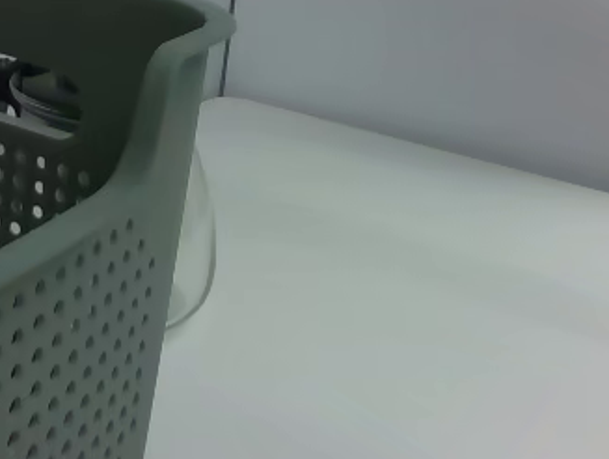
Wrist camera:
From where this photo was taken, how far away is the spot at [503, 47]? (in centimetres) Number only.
88.8
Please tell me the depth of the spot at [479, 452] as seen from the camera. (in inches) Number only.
20.0
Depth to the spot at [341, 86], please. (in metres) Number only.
0.936
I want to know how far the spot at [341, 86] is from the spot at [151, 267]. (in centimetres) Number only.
59.6
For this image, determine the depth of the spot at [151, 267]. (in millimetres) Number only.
359
